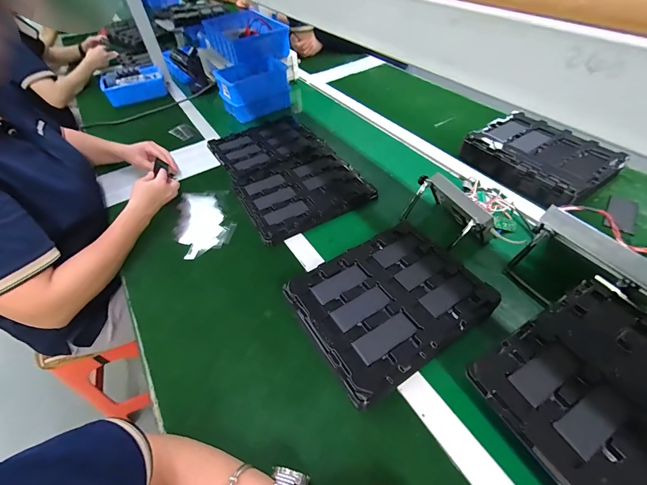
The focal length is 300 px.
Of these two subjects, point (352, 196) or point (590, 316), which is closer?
point (590, 316)

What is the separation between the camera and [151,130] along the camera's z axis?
1.09 metres

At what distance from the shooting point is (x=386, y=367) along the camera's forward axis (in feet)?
1.34

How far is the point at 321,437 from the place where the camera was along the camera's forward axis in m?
0.40

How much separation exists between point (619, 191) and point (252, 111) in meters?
0.95

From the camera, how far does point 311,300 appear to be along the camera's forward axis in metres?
0.48

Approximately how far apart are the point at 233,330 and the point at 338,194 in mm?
360

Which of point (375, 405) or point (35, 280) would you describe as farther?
point (35, 280)

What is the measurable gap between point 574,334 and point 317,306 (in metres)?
0.35

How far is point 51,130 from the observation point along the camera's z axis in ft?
2.23

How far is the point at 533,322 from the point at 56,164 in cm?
89.4

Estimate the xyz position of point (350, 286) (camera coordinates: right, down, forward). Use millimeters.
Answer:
(45, 72, 504)

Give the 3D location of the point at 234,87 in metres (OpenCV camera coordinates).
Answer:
(-0.254, -0.444, 0.869)

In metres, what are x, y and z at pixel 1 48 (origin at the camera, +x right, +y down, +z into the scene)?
(-0.792, -0.477, 0.748)

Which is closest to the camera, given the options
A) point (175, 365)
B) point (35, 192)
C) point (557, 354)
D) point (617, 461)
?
point (617, 461)

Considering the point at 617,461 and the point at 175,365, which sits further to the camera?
the point at 175,365

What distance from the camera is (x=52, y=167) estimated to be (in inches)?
23.91

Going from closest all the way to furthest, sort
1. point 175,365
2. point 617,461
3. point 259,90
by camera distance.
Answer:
point 617,461 < point 175,365 < point 259,90

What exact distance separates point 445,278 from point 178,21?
1.86 meters

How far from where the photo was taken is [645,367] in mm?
365

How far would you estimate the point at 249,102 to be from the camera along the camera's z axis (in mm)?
916

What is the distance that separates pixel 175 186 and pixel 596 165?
92.5 cm

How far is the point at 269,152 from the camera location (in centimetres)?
83.3
